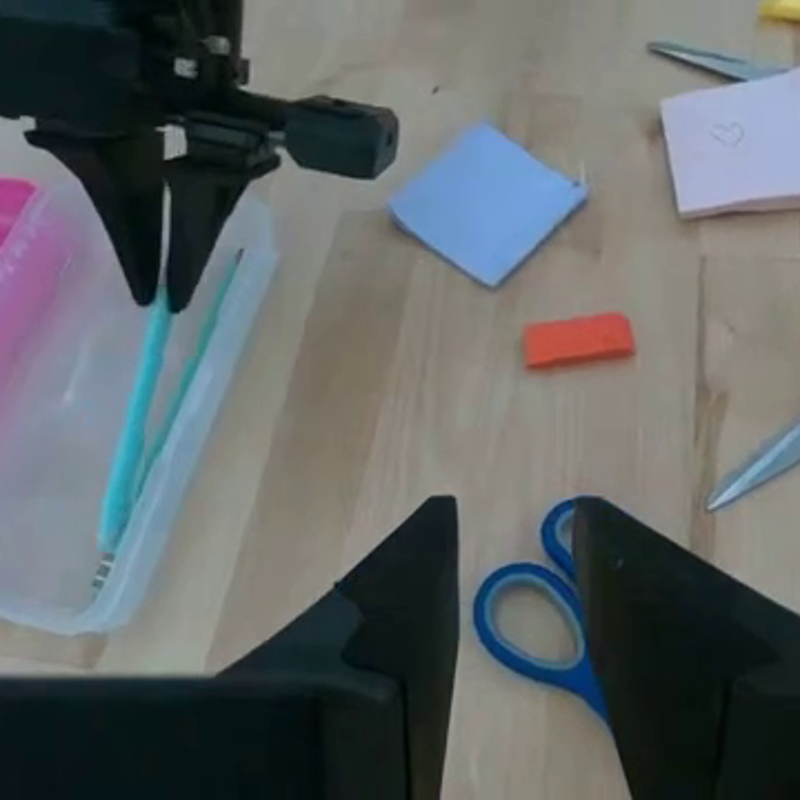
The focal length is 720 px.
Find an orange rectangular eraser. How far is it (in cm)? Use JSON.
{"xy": [576, 341], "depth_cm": 32.8}
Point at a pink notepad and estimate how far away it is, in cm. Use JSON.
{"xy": [745, 130], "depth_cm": 36.1}
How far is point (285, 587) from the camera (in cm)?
30.0
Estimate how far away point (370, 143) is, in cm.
25.1
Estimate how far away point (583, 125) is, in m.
0.395
